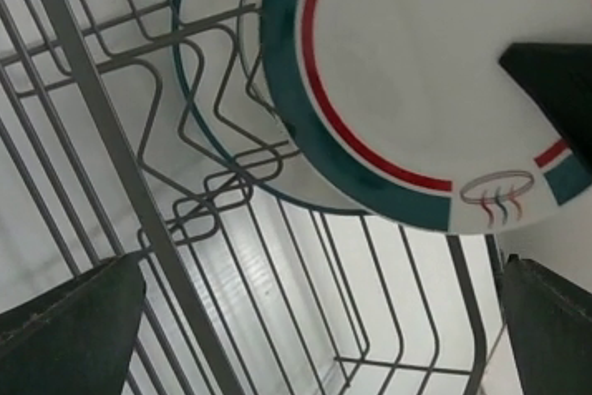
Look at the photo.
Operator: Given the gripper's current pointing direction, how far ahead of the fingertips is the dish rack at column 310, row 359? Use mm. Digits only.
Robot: 130
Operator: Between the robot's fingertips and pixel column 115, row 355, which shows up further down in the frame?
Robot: pixel column 115, row 355
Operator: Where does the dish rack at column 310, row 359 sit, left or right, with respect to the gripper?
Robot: left
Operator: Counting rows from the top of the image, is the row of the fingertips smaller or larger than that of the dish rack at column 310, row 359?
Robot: smaller
